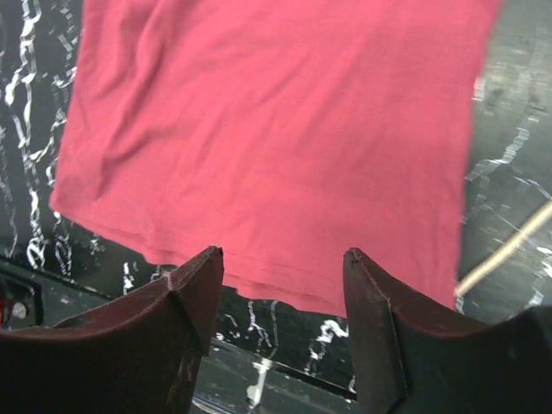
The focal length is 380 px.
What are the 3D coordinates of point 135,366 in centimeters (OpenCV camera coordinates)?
(-2.5, 2.8, 6.8)

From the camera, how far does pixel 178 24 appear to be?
0.937 feet

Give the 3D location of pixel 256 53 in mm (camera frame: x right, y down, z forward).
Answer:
(-13, -109, 267)

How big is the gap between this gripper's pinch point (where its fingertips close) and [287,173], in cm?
13.3

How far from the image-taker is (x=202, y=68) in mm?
288

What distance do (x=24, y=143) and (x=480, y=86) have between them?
42.0cm

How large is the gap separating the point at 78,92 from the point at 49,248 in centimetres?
17.7

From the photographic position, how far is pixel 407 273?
0.820ft

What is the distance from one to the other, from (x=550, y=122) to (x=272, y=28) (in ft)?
0.601

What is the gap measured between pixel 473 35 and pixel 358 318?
0.622 ft

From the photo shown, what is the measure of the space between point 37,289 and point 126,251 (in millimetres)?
159

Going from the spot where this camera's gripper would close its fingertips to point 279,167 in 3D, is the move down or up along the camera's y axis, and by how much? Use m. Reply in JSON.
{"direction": "up", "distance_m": 0.048}

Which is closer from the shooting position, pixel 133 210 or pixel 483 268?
pixel 483 268

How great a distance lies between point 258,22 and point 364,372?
240 mm

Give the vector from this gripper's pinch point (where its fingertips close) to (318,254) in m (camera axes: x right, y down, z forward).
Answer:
(0.030, 0.016, 0.127)

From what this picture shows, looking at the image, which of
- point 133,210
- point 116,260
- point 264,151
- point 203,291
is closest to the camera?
point 203,291

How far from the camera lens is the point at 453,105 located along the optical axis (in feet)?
0.719

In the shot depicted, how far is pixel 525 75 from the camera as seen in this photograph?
202 mm

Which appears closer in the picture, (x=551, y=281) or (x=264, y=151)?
(x=551, y=281)

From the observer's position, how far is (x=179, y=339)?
92 mm

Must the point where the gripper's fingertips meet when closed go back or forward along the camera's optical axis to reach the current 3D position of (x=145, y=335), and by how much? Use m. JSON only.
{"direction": "back", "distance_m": 0.077}

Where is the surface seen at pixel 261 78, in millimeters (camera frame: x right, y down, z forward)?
(-10, -92, 269)

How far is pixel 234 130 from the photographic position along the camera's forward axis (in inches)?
11.29

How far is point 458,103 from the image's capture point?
0.218m

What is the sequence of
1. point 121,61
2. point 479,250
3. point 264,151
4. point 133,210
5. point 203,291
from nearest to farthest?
point 203,291 → point 479,250 → point 264,151 → point 121,61 → point 133,210

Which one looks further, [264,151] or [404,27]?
[264,151]

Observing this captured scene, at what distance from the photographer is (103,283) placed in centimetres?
39.0
